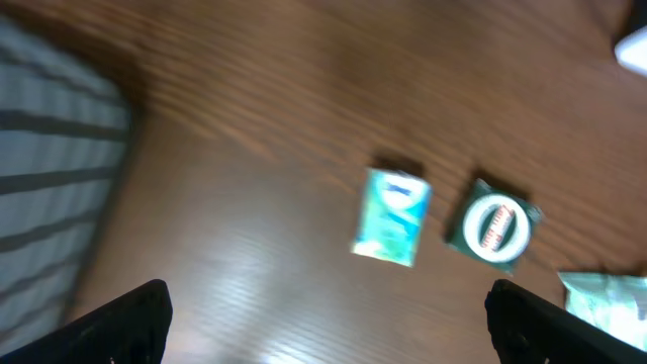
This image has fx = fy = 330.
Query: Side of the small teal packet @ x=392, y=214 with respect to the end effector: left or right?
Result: right
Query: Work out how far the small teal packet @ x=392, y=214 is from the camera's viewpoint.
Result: approximately 10.9 in
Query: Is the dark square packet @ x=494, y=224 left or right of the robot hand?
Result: right
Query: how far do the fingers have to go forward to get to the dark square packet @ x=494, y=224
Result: approximately 6.6 in
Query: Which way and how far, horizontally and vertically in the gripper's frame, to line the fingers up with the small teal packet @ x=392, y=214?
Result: right 2.2 in / down 2.9 in
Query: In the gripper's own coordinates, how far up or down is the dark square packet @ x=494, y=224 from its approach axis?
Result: down 3.4 in
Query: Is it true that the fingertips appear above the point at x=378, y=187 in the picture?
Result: no
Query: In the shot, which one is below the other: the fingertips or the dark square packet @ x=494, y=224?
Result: the fingertips
